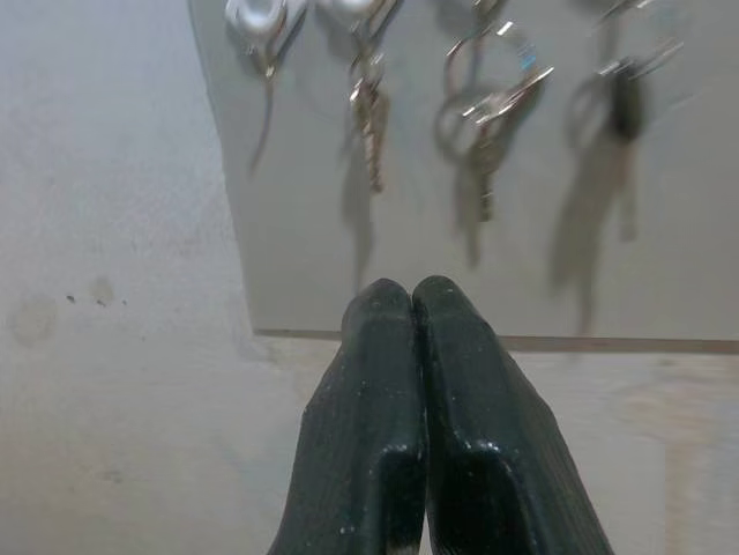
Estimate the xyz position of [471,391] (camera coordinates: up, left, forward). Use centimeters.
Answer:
(-1.6, -1.4, 6.4)

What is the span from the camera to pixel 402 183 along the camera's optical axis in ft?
0.871

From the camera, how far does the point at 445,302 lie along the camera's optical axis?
0.083 metres

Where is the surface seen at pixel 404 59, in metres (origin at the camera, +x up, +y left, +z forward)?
(0.114, -0.020, 0.245)

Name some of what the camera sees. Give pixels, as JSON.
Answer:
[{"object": "bare hook", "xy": [263, 15]}]

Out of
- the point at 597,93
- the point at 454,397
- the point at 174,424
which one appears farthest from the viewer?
the point at 174,424

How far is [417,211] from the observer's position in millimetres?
267

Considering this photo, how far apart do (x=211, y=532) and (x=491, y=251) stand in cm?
36.5

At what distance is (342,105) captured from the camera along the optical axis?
0.869 feet

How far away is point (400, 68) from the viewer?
0.247 meters

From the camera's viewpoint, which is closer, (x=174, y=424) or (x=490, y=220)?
(x=490, y=220)

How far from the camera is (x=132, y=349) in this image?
39.5 centimetres

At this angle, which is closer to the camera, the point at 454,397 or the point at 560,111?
the point at 454,397

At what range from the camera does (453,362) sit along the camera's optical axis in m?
0.068

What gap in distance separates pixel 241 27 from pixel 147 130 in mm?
107

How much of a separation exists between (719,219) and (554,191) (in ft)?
0.245

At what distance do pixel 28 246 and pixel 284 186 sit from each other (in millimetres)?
266

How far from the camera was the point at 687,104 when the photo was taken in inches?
8.21
